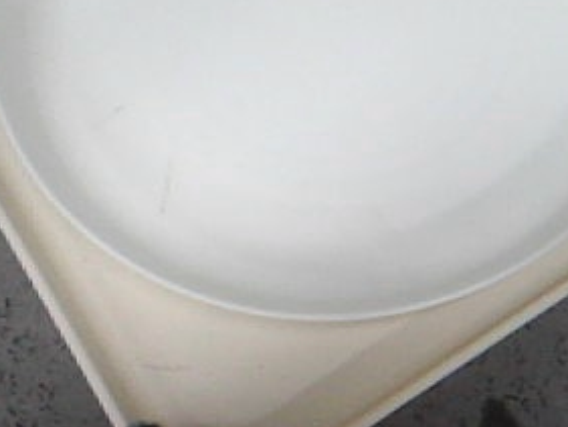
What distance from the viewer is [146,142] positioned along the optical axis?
27.4cm

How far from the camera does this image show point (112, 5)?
11.38 inches

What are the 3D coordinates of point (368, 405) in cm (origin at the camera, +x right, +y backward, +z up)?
(2.1, -24.4, -4.8)

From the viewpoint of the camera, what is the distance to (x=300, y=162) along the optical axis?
0.875 ft

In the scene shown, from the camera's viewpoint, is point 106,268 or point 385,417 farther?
point 106,268

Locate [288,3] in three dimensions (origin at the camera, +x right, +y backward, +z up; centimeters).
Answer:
(0.1, -28.3, 5.9)

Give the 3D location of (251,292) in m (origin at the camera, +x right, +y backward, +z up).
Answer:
(-0.008, -0.251, -0.020)

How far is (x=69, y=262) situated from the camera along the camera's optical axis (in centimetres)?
26.4

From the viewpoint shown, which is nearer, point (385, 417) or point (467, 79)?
point (385, 417)

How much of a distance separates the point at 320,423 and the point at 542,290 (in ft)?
0.215

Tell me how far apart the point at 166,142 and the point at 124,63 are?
27 mm

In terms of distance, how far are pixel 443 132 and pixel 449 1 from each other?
0.129 feet

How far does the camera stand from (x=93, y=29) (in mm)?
287

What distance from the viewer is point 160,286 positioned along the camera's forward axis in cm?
26.1

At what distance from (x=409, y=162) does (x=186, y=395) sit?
8.4cm

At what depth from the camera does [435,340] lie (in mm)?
247

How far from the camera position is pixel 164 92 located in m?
0.278

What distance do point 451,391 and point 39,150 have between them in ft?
0.401

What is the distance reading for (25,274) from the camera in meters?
0.267

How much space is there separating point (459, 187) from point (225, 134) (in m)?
0.065

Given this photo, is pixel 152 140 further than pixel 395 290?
Yes
